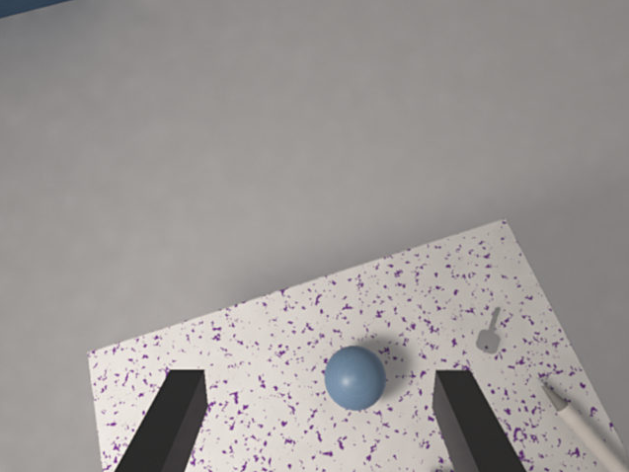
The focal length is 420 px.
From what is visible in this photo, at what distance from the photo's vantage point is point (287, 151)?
129.7 centimetres

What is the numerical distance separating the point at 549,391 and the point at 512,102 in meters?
1.124

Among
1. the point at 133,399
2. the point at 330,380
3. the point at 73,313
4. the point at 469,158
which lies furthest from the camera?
the point at 469,158

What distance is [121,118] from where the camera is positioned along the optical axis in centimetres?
135.8

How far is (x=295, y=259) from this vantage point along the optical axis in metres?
1.178

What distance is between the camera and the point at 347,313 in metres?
0.507

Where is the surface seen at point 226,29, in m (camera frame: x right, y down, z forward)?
(-0.310, -0.730, 1.472)

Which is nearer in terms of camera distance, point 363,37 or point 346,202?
point 346,202

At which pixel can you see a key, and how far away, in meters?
(489, 336), 0.490 meters

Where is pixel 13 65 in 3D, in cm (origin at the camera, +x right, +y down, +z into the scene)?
(-104.4, -59.1, 144.6)

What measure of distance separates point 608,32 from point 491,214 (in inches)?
32.50

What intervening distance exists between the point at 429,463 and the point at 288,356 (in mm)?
190

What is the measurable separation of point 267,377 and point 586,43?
156.1cm

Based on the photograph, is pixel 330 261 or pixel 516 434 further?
pixel 330 261

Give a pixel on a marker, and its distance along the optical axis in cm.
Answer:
(586, 432), 44.0 cm

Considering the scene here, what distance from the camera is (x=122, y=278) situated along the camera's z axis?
117.5cm

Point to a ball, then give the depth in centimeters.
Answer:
(354, 377), 41.9 centimeters

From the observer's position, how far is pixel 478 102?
4.384ft

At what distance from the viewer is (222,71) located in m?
1.409

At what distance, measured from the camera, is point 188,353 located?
1.632ft
